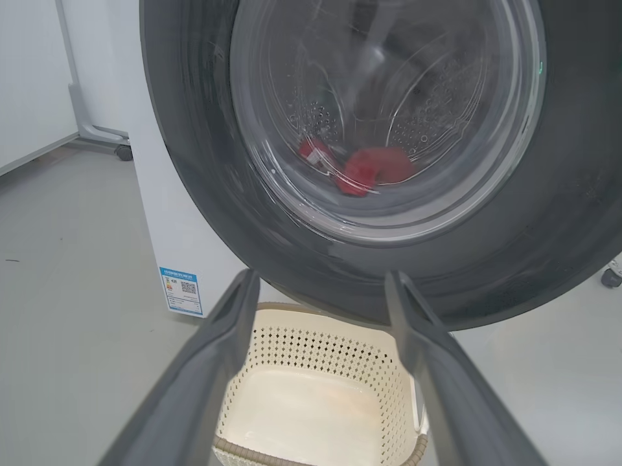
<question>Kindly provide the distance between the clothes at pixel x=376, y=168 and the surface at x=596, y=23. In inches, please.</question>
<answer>10.4 in</answer>
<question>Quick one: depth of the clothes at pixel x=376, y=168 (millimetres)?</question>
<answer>450 mm</answer>
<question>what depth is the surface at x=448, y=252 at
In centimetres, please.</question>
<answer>38.1 cm</answer>
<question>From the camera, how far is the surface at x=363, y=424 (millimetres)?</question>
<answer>496 mm</answer>
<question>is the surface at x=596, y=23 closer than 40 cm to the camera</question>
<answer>Yes</answer>
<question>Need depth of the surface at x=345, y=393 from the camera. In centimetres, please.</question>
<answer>54.0 cm</answer>
